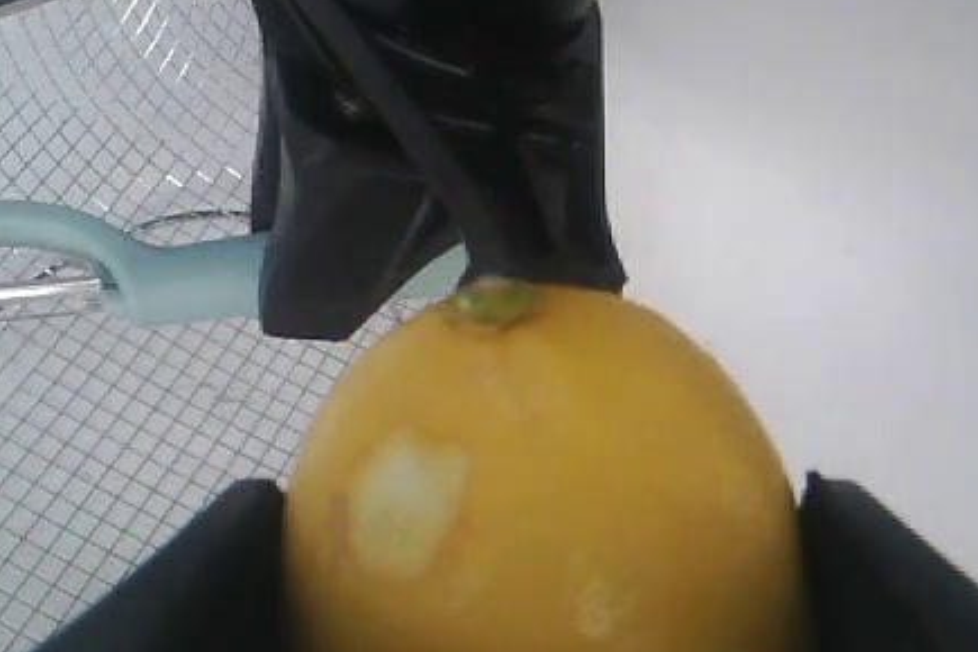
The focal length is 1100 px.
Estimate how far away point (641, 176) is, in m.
0.425
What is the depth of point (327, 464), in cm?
10.2
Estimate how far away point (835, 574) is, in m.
0.103
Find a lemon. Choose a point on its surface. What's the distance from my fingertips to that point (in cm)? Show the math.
Where the fingertips would meet: at (544, 557), depth ≈ 12.0 cm
Lemon: at (545, 558), depth ≈ 9.1 cm
Ahead = object depth - fingertip depth = 9.1 - 12.0 = -2.9 cm
Right of the fingertips ≈ 0.0 cm
Down from the fingertips ≈ -0.8 cm
Total distance = √(ahead² + right² + down²) = √((-2.9)² + 0.0² + (-0.8)²) = 3.0 cm
